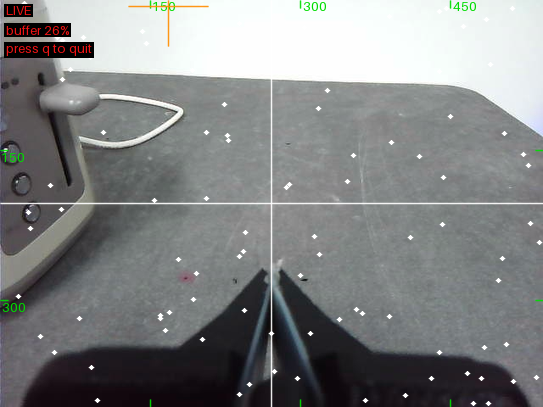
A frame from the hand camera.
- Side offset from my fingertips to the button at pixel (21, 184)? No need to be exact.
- About 15 centimeters to the left.
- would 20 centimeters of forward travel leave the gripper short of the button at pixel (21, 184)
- no
